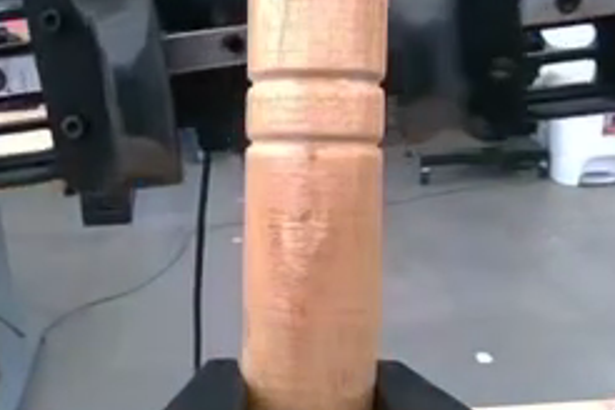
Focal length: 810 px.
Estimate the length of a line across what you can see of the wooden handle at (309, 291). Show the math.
True size: about 1.6 cm
Opposite edges: (246, 291), (379, 293)
Apparent size = sqrt((379 - 246)^2 + (293 - 291)^2) = 133 px
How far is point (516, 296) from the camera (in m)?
2.835
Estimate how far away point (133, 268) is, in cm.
323.2
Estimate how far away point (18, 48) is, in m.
0.203
